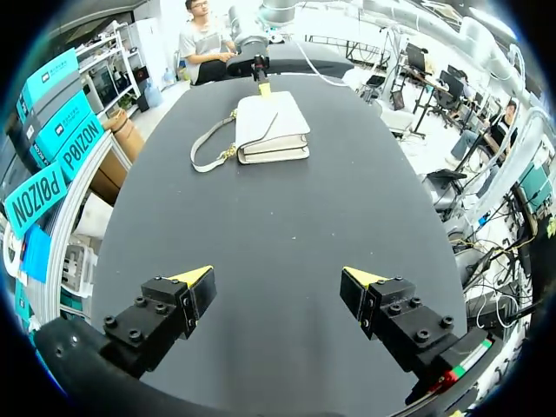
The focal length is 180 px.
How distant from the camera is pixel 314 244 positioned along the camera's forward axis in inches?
9.78

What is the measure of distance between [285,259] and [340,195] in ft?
0.457

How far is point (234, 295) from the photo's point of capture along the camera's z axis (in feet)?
0.696

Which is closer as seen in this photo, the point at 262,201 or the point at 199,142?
the point at 262,201

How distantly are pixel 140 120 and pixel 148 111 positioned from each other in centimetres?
26.3

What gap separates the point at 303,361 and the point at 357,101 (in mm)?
670

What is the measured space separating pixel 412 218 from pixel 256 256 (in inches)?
10.69

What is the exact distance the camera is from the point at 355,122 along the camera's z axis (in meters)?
0.414

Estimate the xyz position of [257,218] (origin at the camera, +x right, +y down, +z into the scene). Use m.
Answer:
(-0.030, 0.018, 0.273)

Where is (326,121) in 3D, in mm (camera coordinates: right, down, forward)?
(121, -213, 414)

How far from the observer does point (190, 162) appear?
35.0 cm

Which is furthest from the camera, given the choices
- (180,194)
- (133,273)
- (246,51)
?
(246,51)

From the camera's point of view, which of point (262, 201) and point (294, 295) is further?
point (262, 201)

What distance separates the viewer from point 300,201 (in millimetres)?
286

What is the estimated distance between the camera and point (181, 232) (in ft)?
0.860

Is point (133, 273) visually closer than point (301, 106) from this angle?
Yes

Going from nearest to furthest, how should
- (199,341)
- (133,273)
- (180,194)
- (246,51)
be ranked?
(199,341) < (133,273) < (180,194) < (246,51)

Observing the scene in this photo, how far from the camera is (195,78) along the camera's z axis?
115.2cm

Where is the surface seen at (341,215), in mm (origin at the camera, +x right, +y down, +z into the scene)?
(98, 14, 271)

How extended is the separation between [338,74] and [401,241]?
3.750 ft

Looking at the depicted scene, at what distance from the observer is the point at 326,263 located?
0.763 ft

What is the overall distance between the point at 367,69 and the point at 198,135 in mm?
4600

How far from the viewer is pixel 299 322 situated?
19.2cm
